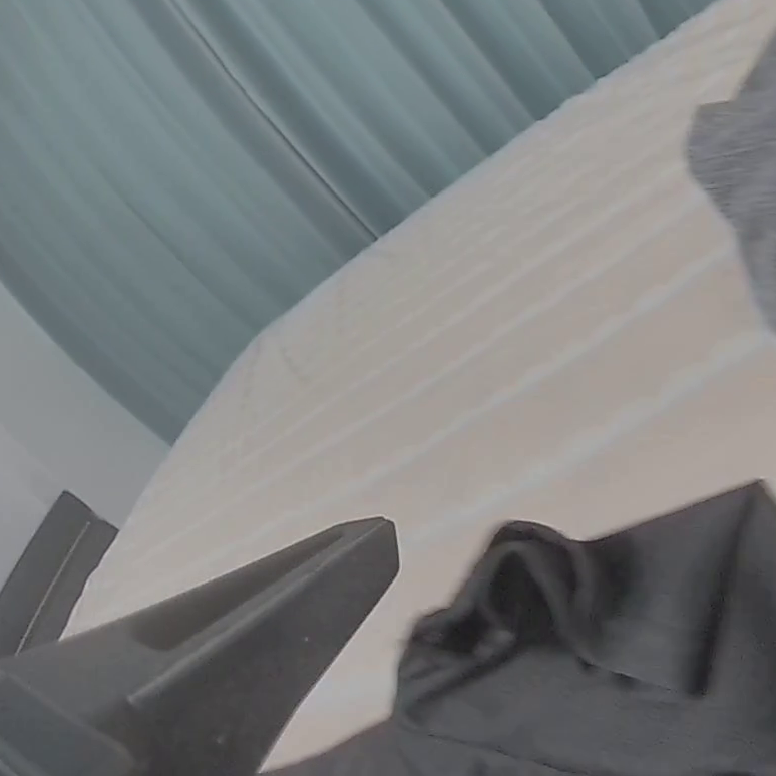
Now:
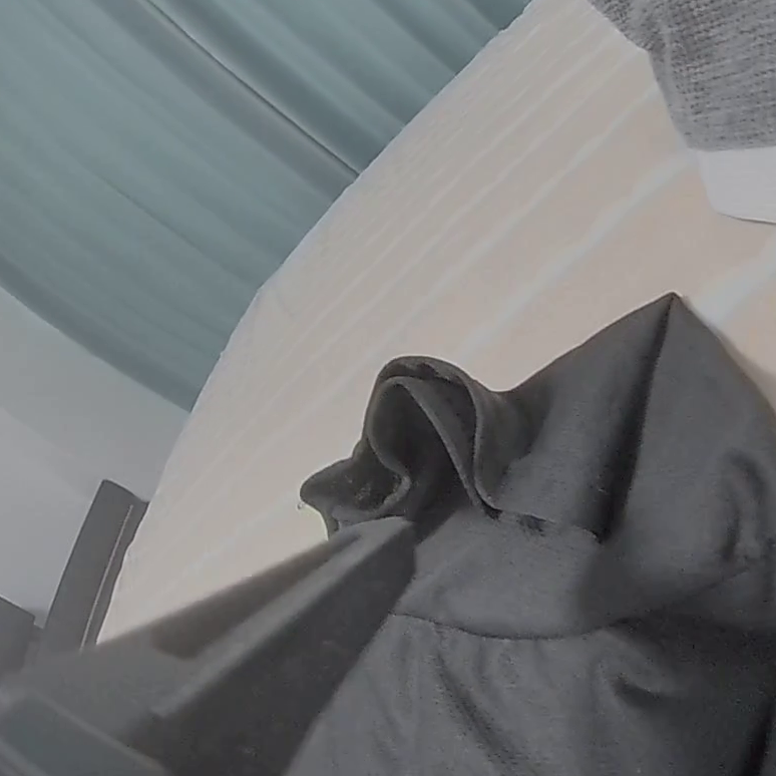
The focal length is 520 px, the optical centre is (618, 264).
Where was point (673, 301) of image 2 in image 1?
[760, 488]
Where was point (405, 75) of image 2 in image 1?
[435, 146]
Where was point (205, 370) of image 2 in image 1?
[191, 404]
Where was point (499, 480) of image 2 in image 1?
[597, 640]
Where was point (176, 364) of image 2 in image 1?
[160, 391]
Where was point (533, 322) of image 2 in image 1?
[607, 472]
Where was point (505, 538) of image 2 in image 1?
[595, 689]
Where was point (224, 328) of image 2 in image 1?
[212, 360]
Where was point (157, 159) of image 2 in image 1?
[177, 183]
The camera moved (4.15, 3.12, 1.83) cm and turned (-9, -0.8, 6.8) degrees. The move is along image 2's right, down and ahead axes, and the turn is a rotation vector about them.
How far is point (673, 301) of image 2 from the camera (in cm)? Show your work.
Match in image 1: (760, 488)
Lens distortion: too large to triangulate
Depth by eye ≈ 15.7 cm
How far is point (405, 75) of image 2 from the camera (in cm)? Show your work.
Match in image 1: (435, 146)
Lens distortion: too large to triangulate
Depth by eye ≈ 130.7 cm
